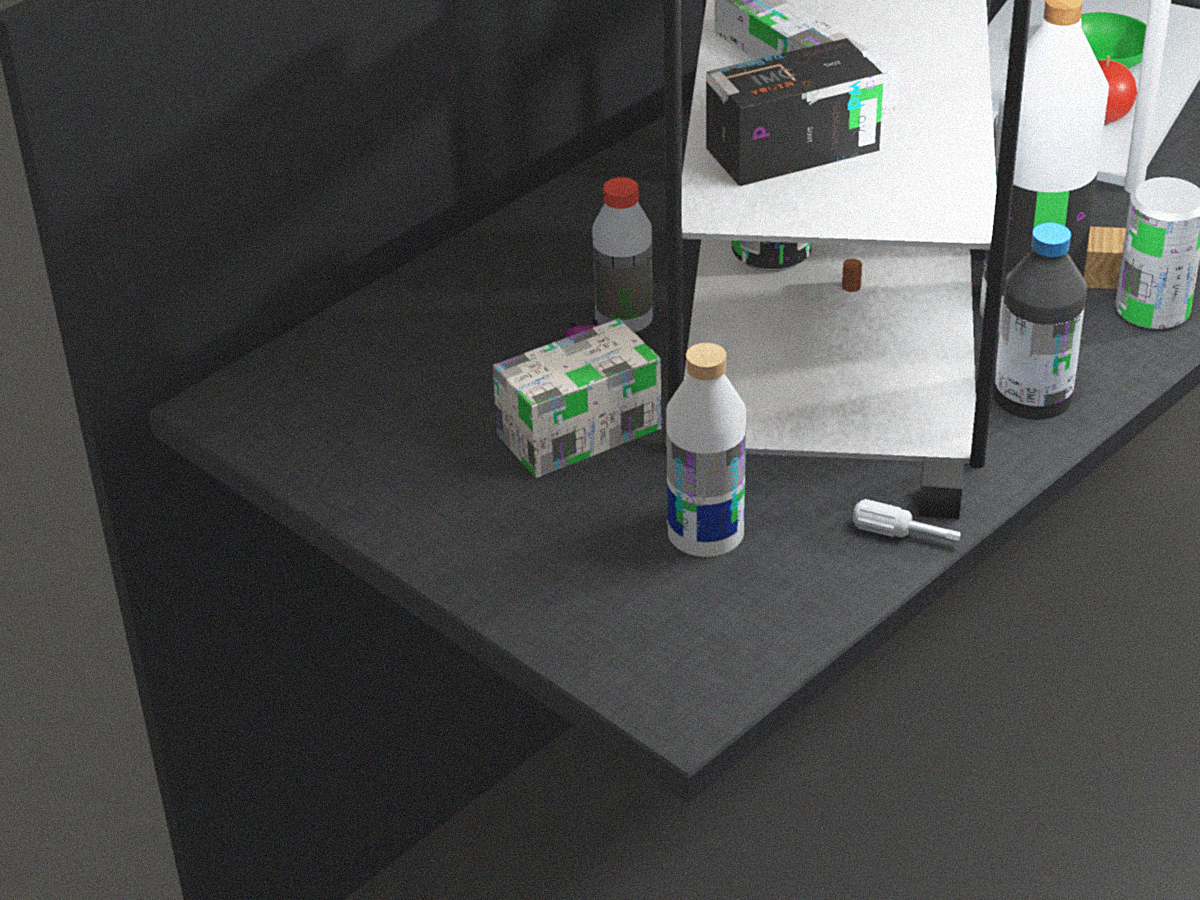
Input: Camera-wise, the box seen at (793, 111) or the spot at (490, 145), which is closer?
Output: The box seen at (793, 111).
Input: How far does the spot at (327, 10) lie from the point of view of this shot? Give it in cm.
Output: 206 centimeters.
Input: Depth reading at the bottle seen at (1040, 329)? Give it in cm.
Output: 188 centimeters.
Input: How far off is the can seen at (1160, 254) from whoever took this picture? Give it in cm.
Output: 198 centimeters.
Input: Given the spot at (890, 264) and the screwdriver seen at (895, 521), return the one closer to the camera.
Output: The screwdriver seen at (895, 521).
Input: Distance of the spot at (333, 51) from the lens? Give it in cm.
Output: 208 centimeters.
